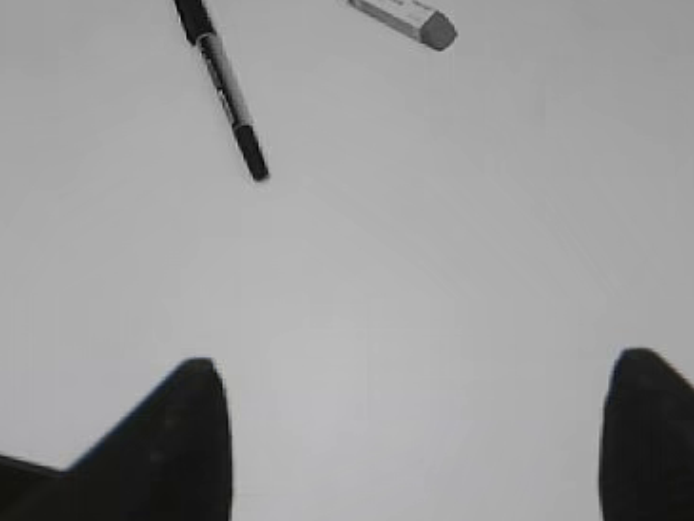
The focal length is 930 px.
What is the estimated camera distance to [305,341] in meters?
0.384

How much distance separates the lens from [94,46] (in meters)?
0.486

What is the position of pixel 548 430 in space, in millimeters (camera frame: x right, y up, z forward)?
(76, -64, 349)

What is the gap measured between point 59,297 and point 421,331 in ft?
0.511

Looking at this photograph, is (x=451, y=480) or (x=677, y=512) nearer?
(x=677, y=512)

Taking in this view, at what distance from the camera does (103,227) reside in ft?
1.401

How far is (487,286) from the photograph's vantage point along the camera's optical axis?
384 millimetres

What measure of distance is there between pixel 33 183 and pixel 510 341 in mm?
232

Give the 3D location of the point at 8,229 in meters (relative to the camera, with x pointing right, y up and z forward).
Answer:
(-0.150, 0.014, 0.434)

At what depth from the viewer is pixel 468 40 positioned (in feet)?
1.492

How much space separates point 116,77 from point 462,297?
21.3 cm

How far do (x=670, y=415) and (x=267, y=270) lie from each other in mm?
314

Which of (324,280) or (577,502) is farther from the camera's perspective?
(324,280)

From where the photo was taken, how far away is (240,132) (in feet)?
1.421

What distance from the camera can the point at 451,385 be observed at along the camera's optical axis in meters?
0.364

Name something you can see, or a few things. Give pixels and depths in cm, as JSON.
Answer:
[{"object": "loose pen", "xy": [223, 73], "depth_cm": 45.4}, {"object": "eraser", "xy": [398, 12], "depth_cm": 45.8}]

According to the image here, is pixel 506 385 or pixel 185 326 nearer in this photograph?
pixel 506 385

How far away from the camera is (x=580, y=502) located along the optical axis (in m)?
0.334
